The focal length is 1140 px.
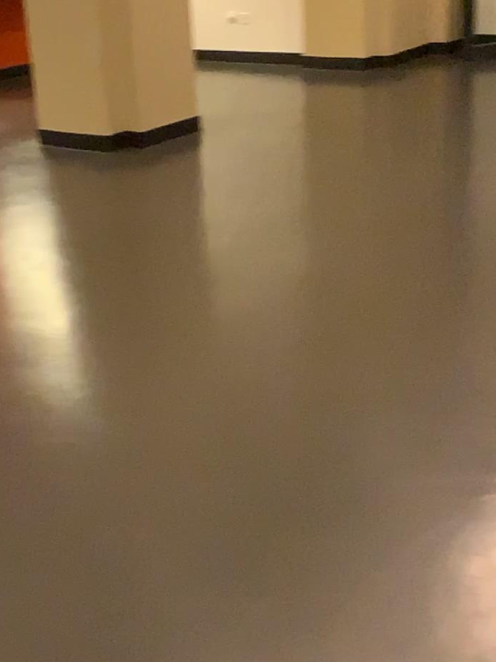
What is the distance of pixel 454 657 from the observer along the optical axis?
215 cm

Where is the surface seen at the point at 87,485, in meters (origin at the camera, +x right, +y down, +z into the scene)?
(-0.40, 0.38, 2.84)

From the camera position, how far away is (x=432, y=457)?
9.42ft

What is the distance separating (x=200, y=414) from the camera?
3.18m

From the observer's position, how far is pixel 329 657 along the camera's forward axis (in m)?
2.17

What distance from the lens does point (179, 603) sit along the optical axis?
236 centimetres

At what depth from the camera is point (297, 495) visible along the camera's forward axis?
2.74m

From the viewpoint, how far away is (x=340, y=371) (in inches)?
134

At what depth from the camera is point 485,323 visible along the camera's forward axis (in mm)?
3647

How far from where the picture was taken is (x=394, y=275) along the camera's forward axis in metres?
4.15
